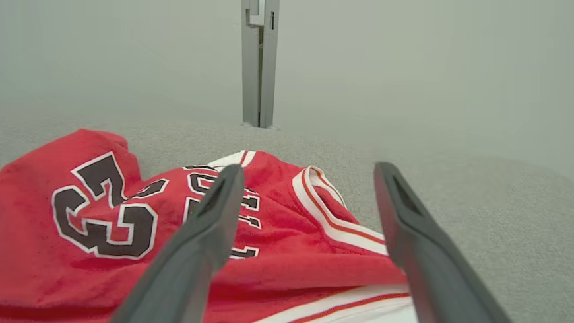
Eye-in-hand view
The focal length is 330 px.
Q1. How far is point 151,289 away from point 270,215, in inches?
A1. Close to 8.6 inches.

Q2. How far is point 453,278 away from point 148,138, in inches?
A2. Close to 16.5 inches.

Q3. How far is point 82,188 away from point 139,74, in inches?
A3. Close to 24.9 inches.

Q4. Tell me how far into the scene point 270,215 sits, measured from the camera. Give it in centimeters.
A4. Maybe 28.1 centimeters.

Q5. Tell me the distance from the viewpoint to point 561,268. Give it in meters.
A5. Close to 0.282 meters.

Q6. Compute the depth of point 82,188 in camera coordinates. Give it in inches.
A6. 9.3 inches or so.

